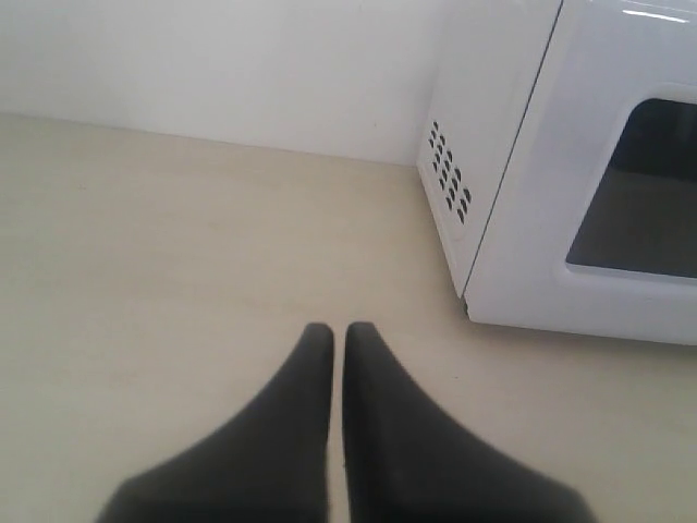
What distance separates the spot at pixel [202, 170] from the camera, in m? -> The depth is 0.596m.
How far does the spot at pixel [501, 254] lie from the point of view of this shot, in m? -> Approximately 0.367m.
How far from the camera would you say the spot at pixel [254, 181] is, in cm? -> Approximately 58.9cm.
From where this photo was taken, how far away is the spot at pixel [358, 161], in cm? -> Around 66.4cm.
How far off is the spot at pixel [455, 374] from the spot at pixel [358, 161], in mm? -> About 354mm.
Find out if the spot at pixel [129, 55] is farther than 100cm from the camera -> no
